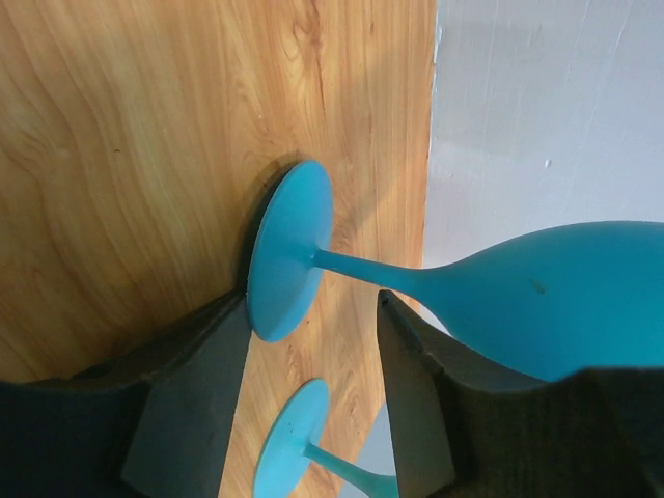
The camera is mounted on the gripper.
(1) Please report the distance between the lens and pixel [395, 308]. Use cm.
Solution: Around 12.1 cm.
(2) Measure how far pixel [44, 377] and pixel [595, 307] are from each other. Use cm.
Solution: Around 13.1 cm.
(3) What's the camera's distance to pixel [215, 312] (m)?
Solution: Around 0.116 m.
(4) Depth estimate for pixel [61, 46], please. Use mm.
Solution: Around 79 mm.
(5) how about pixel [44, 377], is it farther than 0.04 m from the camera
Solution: Yep.
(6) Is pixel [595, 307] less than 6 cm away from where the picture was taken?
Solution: Nope.
